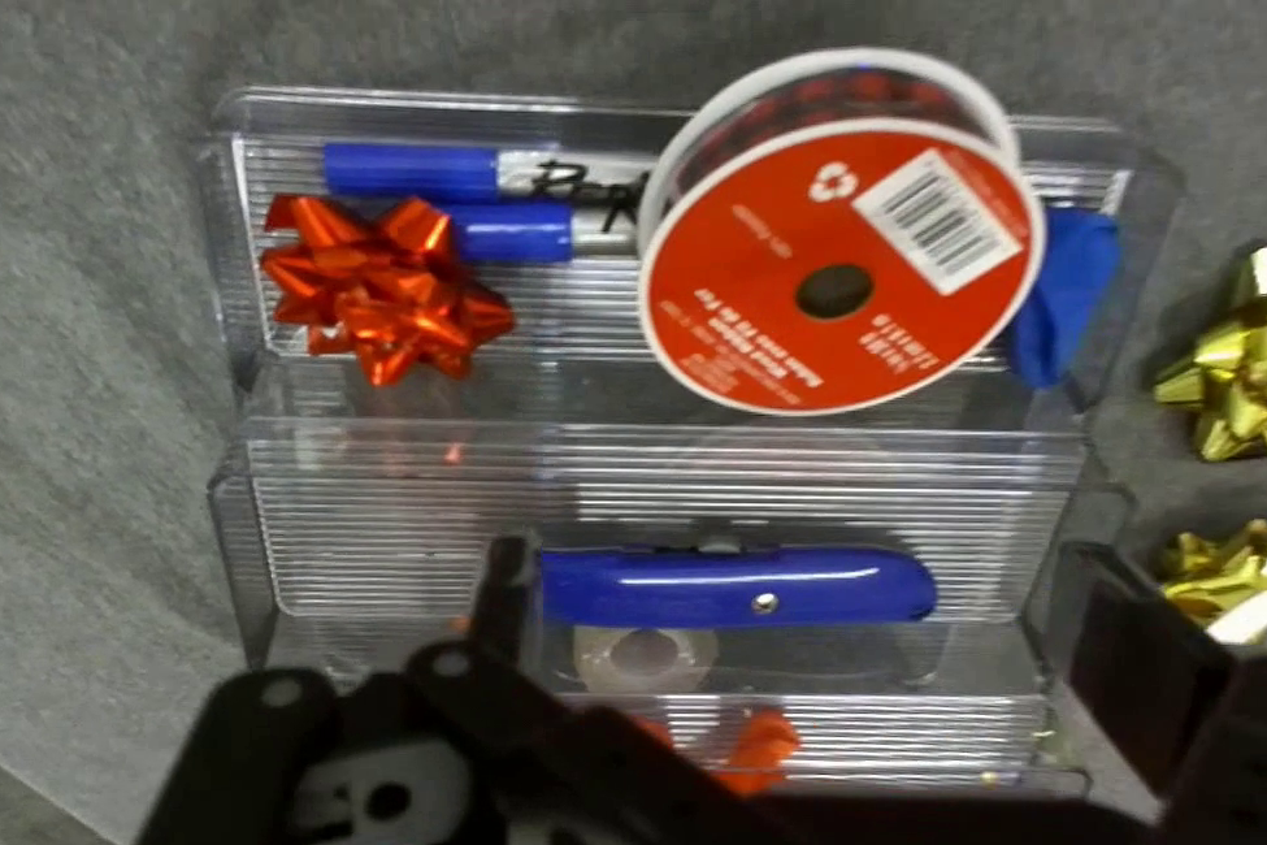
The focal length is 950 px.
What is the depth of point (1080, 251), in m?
0.266
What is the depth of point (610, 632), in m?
0.326
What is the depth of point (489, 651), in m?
0.119
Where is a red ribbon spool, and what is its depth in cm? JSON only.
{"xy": [745, 267], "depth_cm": 23.0}
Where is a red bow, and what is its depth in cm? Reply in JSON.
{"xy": [387, 291], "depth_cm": 24.6}
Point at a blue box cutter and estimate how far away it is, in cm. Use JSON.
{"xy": [737, 584], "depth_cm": 28.9}
